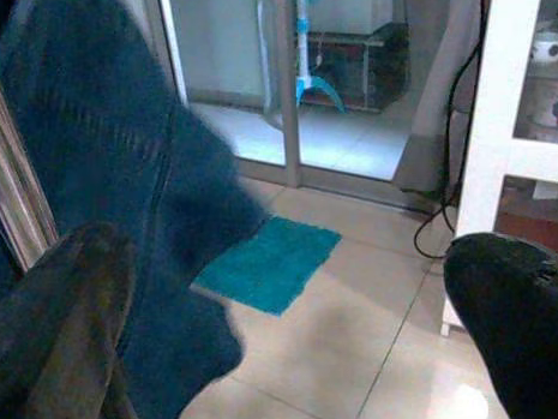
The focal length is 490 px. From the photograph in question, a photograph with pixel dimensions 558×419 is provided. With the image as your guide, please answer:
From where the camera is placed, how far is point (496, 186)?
0.800 metres

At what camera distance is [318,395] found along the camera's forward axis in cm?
92.3

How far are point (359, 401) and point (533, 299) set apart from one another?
2.972 feet

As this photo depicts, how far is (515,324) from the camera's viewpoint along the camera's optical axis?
80mm

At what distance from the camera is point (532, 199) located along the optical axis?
2.675ft

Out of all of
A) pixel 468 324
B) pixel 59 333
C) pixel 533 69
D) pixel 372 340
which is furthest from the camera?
pixel 372 340

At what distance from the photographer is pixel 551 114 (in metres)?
0.743

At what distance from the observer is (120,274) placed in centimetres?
8.8

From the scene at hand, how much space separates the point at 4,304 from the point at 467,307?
82 millimetres

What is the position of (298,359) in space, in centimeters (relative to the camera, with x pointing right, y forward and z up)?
(3.7, 98.5, -30.5)

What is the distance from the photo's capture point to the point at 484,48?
708mm

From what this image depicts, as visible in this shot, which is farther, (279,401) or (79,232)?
(279,401)

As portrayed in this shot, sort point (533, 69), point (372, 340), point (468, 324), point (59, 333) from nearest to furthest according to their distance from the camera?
point (59, 333)
point (468, 324)
point (533, 69)
point (372, 340)

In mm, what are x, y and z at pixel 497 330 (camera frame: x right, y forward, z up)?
(38, 86, -21)

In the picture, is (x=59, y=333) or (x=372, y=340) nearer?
(x=59, y=333)

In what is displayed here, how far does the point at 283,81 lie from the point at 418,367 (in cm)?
81.3

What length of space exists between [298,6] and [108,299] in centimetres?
132.7

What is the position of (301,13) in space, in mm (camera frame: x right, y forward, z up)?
(59, 1284, 521)

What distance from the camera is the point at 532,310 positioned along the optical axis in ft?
0.251

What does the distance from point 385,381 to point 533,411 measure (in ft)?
3.022

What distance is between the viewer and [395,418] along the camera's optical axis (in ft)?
2.886

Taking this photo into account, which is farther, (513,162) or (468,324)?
(513,162)

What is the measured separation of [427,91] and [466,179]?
0.298m
